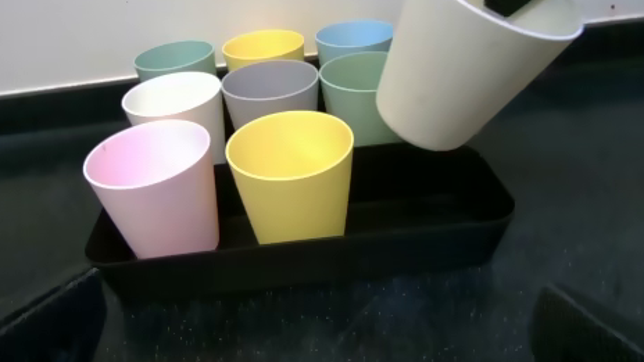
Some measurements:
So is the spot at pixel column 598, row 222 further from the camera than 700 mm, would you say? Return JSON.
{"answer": false}
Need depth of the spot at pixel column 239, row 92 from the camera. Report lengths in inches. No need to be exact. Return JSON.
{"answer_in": 15}
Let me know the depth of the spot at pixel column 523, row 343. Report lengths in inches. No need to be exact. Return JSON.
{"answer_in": 10}
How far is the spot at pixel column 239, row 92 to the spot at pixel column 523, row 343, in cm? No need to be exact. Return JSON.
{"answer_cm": 27}
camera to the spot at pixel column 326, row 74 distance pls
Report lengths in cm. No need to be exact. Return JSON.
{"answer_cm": 36}
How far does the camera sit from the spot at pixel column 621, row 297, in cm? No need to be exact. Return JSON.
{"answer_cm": 27}
